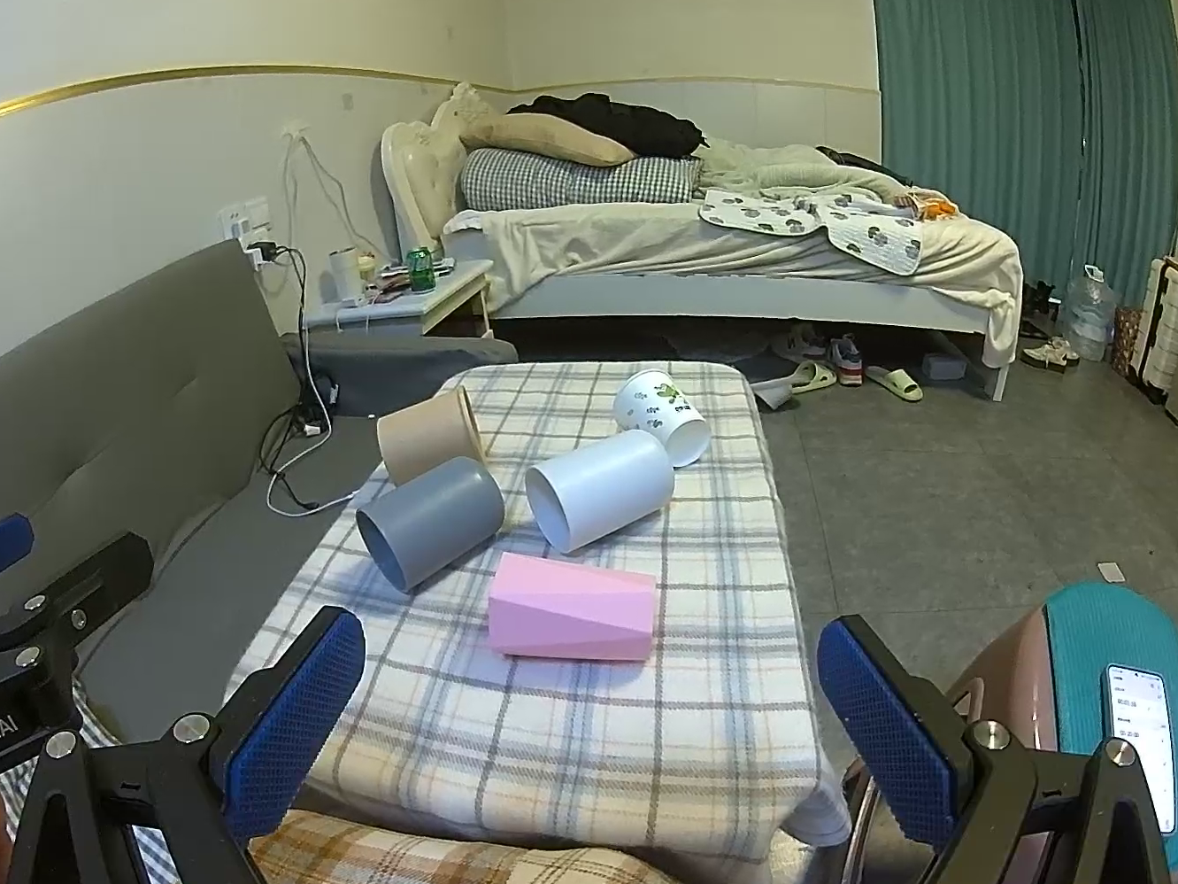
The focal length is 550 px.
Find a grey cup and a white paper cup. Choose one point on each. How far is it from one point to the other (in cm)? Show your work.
Grey cup: at (434, 518), depth: about 38.1 cm
White paper cup: at (650, 402), depth: about 50.3 cm
Gap in the image plane: about 19.2 cm
Depth gap = 50.3 - 38.1 = 12.2 cm
Total distance = sqrt(gap in the image plane^2 + depth gap^2) = sqrt(19.2^2 + 12.2^2) = 22.7 cm
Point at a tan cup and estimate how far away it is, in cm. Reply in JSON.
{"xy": [419, 438], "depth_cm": 46.8}
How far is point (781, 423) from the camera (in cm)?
154.0
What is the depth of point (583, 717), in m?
0.293
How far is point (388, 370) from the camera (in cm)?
106.2
